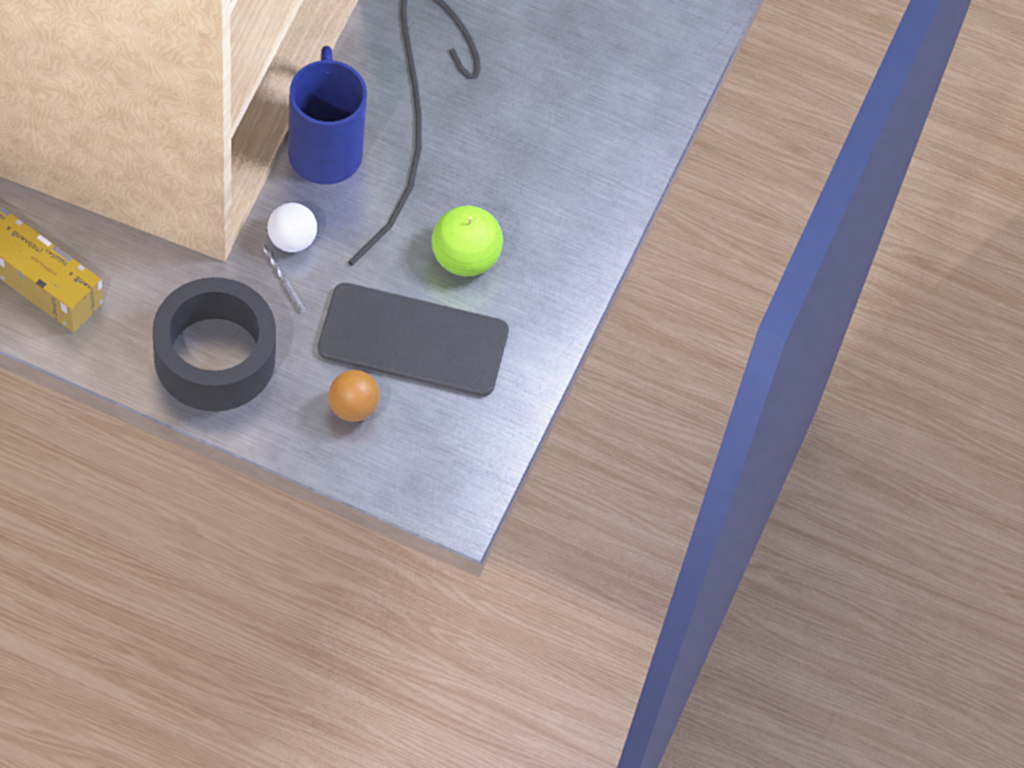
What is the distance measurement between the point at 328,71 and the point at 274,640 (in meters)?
0.876

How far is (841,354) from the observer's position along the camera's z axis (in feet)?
11.383

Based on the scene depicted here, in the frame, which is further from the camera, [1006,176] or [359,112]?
[1006,176]

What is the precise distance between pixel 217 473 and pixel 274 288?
0.798 metres

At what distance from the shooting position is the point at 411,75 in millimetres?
2675

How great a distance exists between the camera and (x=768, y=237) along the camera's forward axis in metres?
3.536

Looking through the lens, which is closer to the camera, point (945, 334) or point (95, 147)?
point (95, 147)

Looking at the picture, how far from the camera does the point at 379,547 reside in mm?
3305

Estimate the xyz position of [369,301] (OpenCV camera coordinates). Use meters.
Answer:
(-0.124, -0.072, 2.558)

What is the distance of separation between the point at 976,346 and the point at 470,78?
3.370 feet

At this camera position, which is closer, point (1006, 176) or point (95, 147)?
point (95, 147)

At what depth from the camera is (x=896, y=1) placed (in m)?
3.714

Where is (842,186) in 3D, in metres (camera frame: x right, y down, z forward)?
(0.225, -0.134, 1.998)

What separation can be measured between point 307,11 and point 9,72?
1.147ft

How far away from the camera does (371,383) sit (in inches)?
97.91

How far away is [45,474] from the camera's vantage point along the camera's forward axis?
331.4cm

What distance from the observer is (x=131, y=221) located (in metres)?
2.576
